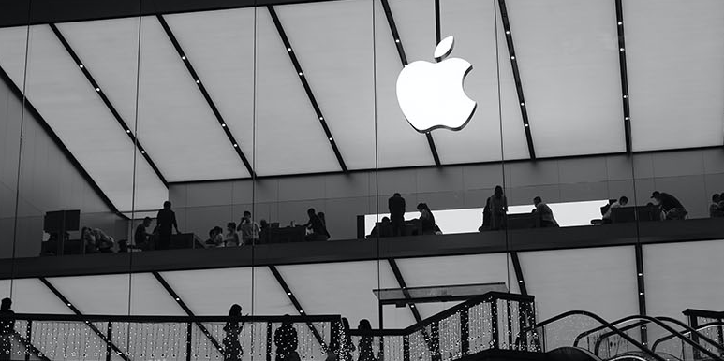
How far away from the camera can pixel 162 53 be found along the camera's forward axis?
987 inches

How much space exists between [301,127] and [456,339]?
31.6 feet

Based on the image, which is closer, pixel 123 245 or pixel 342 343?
pixel 342 343

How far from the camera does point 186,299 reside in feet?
77.7

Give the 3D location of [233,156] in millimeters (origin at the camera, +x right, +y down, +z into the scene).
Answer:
(-2870, -534, 25599)

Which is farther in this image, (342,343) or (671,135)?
(671,135)

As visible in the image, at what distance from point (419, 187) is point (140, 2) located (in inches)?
285

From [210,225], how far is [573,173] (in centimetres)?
792

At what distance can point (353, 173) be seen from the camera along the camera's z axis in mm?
25178

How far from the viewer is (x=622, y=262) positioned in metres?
22.4

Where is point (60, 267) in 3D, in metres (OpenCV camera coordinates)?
(-6.12, 1.79, 23.42)

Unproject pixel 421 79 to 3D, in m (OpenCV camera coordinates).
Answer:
(1.20, -2.01, 22.55)

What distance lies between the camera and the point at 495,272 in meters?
22.5

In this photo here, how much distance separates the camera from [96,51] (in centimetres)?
2535

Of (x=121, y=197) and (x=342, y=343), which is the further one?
(x=121, y=197)

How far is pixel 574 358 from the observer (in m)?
14.5

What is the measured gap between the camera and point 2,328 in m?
16.9

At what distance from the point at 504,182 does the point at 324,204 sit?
3871 millimetres

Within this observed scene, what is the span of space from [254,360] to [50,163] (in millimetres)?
10300

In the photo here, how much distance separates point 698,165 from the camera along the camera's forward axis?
2517cm

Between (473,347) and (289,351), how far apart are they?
9.04 ft
